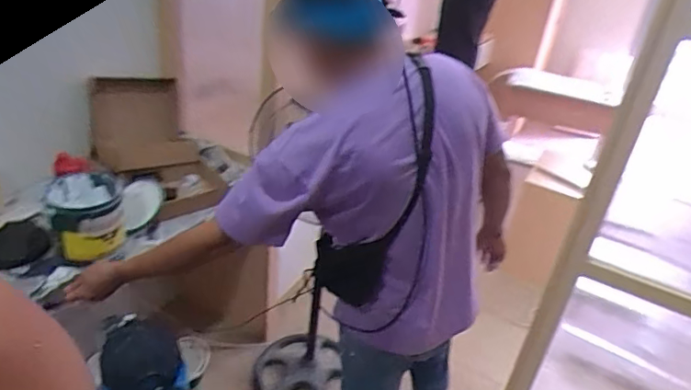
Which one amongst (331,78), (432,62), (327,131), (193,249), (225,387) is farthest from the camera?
(225,387)

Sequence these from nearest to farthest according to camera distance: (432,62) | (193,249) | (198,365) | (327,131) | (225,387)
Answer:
(327,131) → (432,62) → (193,249) → (198,365) → (225,387)

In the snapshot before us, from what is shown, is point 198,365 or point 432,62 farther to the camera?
point 198,365

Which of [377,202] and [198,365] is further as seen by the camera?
[198,365]

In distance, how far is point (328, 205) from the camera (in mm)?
1038

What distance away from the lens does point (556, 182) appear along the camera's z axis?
268.9 cm

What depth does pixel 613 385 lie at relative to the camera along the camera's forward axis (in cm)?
203.1

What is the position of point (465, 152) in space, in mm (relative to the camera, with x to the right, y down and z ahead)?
(258, -92, 1113)

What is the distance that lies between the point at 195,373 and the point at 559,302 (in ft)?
4.033

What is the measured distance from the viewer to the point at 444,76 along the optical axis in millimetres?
1043

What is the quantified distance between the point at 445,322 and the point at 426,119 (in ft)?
1.590

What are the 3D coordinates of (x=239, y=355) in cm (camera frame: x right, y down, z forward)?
(-43.9, 66.4, 214.2)

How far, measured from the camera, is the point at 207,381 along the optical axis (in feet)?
6.788

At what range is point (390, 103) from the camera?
3.128 feet

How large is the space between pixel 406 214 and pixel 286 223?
24.3cm

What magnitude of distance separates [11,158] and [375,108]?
1006 millimetres

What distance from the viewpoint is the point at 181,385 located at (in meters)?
1.198

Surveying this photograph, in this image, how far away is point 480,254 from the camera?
1523mm

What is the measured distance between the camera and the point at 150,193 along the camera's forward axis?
152.0 centimetres

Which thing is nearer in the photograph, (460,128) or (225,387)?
(460,128)

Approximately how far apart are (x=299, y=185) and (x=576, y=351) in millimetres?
1771

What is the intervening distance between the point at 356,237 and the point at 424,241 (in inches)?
5.80

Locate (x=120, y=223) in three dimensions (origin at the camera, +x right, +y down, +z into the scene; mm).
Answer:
(-556, 72, 1281)
